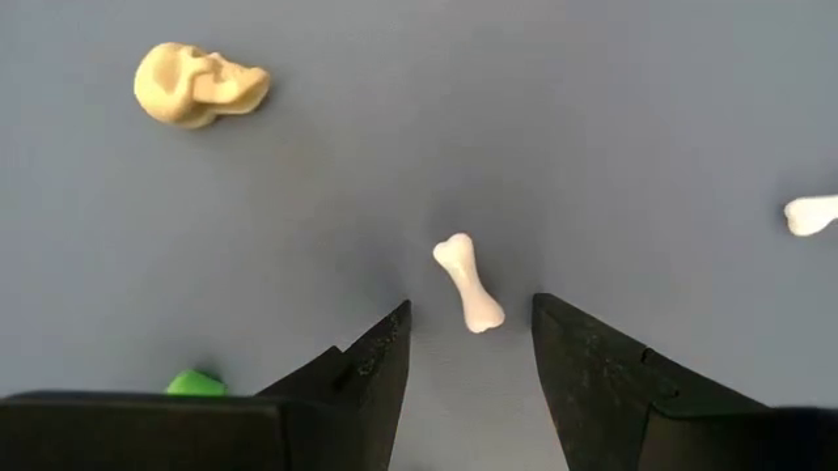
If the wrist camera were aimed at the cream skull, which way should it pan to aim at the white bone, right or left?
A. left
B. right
B
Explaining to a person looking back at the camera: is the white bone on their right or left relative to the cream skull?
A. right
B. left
B
